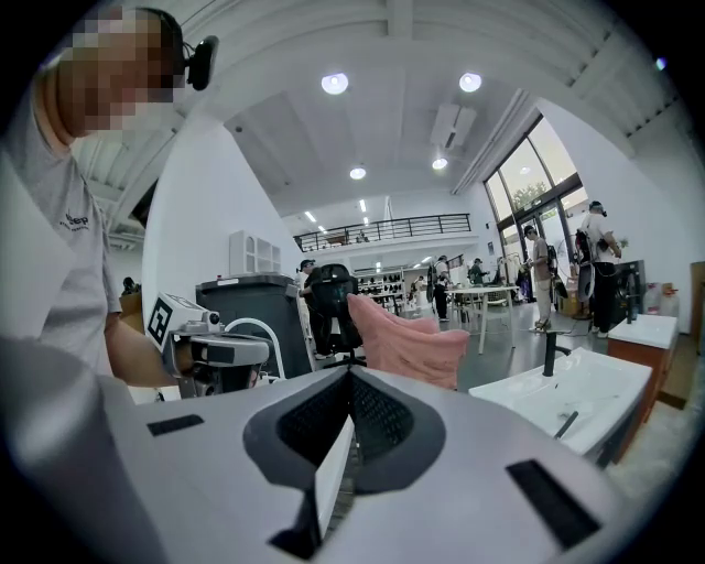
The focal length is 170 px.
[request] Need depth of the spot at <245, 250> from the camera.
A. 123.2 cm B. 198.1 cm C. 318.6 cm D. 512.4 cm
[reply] B. 198.1 cm
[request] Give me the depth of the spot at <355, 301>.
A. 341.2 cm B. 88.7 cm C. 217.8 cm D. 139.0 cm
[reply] B. 88.7 cm
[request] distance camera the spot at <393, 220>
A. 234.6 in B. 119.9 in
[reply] A. 234.6 in
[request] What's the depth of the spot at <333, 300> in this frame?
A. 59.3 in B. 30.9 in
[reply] A. 59.3 in
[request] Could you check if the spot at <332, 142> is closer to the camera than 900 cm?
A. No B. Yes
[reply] B. Yes
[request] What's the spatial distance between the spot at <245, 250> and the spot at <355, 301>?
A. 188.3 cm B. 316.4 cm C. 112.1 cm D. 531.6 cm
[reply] A. 188.3 cm
